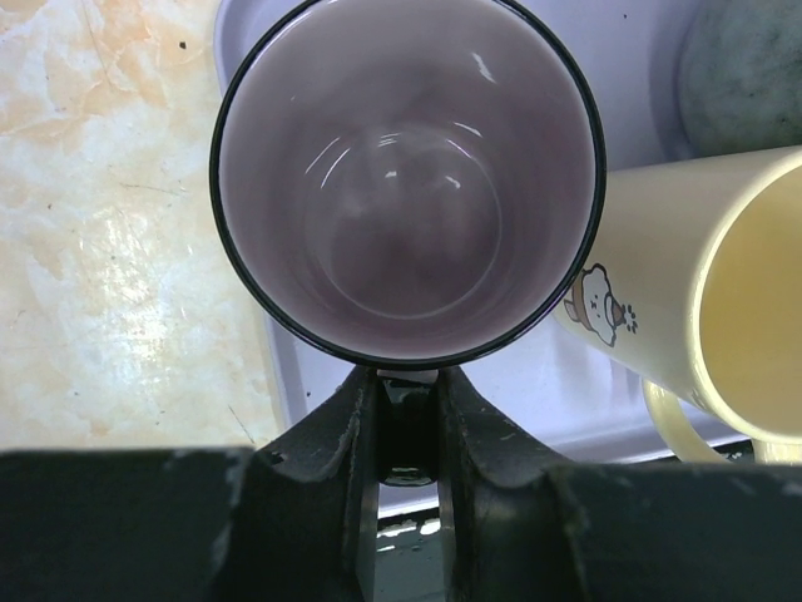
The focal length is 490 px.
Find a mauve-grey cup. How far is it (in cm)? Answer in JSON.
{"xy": [407, 188], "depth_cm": 14.2}
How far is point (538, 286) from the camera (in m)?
0.106
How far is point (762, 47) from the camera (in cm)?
14.8
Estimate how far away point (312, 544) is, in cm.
5.3
